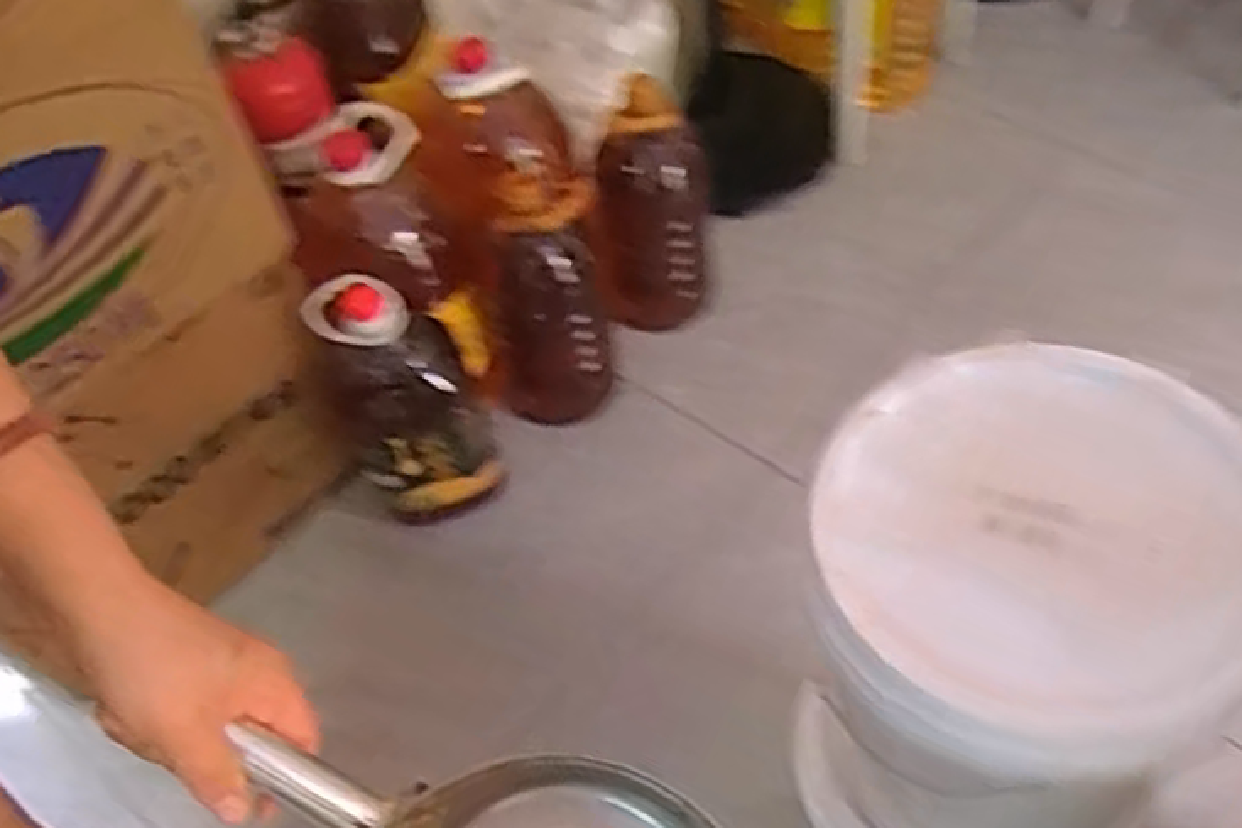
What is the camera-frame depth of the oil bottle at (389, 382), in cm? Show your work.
Edge pixels: (348, 273), (454, 512)
Real size across the view ≈ 32.2 cm
Size in pixels = √((454 − 348)² + (512 − 273)²) = 261 px
Focal length ≈ 1080 px
Distance from the camera = focal length × real size ÷ size in pixels = 1080 × 32.2 ÷ 261 = 133.2 cm
